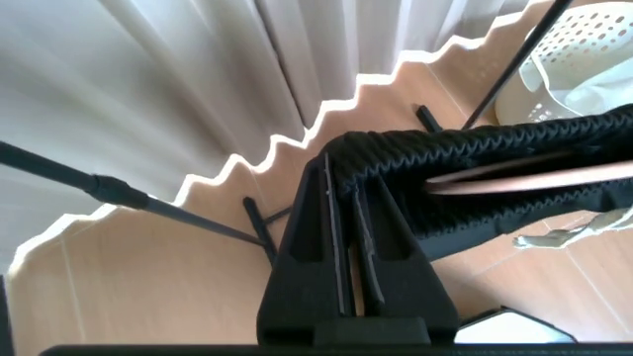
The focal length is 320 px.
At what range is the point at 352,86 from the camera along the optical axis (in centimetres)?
117.3

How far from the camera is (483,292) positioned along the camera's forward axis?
1.085 m

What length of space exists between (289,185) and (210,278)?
44.6 cm

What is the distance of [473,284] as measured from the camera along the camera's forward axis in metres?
1.098

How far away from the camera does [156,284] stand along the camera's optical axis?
1189 millimetres

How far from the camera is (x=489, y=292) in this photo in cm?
108.4

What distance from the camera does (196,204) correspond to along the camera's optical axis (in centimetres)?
126.4

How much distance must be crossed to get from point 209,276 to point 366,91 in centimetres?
93.4

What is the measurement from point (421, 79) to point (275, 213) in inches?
30.76

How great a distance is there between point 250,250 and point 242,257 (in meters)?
0.038

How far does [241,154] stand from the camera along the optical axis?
4.007 ft

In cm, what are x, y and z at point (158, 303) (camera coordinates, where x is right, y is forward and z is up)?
(-56.4, 116.2, -45.5)

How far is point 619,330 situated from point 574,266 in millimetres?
211

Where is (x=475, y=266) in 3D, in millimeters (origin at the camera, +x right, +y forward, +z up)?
(569, 1121, -310)

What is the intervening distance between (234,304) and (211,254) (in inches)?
8.06

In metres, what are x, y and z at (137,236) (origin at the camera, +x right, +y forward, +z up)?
(-0.698, 1.271, -0.232)

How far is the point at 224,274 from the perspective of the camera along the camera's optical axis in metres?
1.164

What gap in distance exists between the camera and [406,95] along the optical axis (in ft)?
4.147
